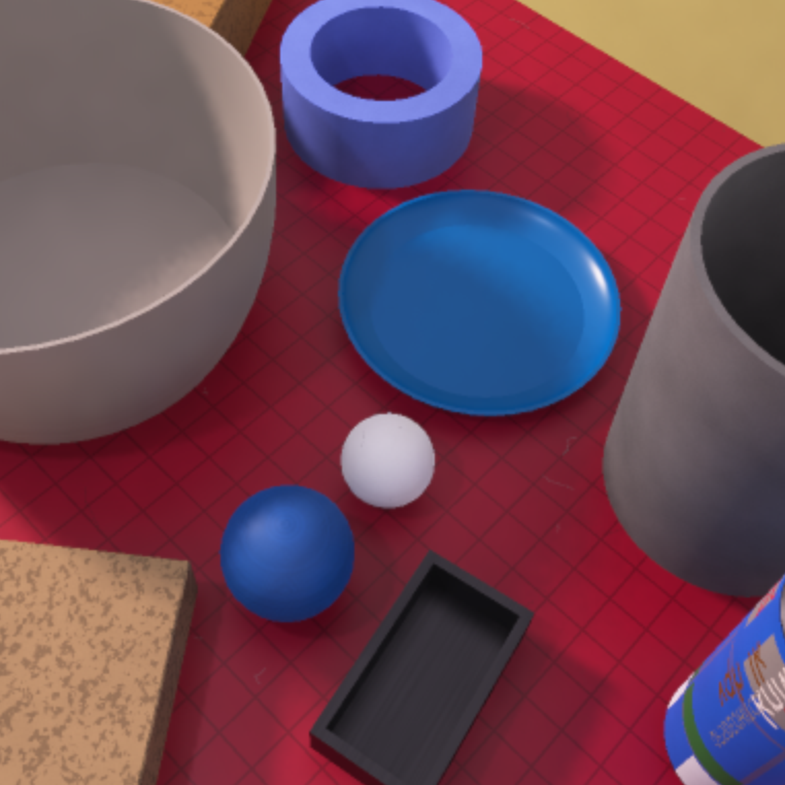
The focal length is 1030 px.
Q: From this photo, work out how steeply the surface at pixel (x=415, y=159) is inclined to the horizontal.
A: 90°
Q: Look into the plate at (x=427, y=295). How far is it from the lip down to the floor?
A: 10 mm
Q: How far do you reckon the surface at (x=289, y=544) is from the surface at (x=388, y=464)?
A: 58 mm
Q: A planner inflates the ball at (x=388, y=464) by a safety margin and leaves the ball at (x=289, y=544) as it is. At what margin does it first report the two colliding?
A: 14 mm
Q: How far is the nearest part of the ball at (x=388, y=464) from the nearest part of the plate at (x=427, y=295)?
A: 19 mm
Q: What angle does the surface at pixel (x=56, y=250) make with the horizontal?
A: 0°
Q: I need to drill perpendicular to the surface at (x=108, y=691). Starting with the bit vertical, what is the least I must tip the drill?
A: 0°
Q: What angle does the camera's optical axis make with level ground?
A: 58°
